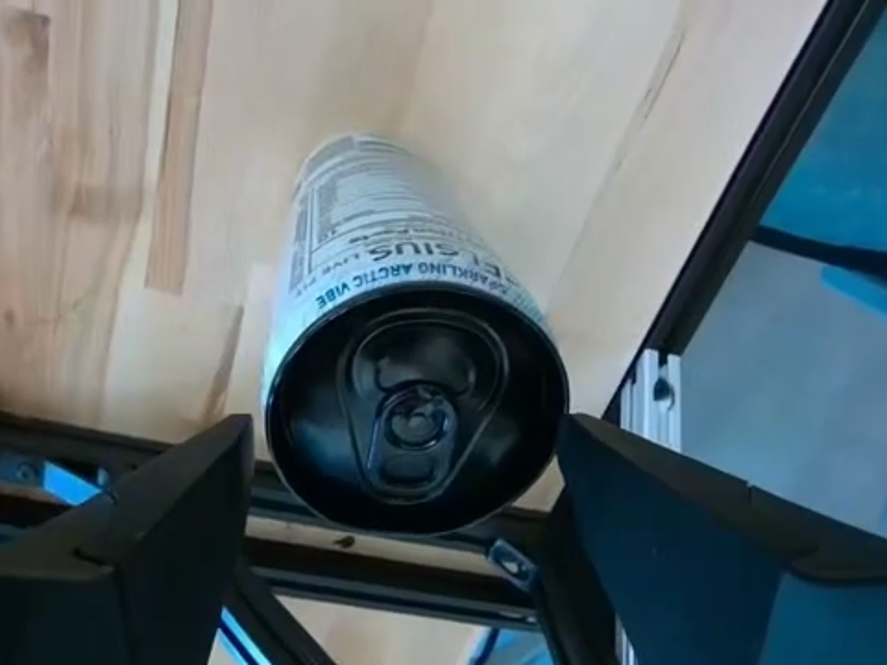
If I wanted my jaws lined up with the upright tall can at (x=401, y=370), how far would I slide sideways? Best guess: 0.1 in left.
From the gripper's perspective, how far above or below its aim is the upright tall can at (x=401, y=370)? Target offset 0.5 in up.
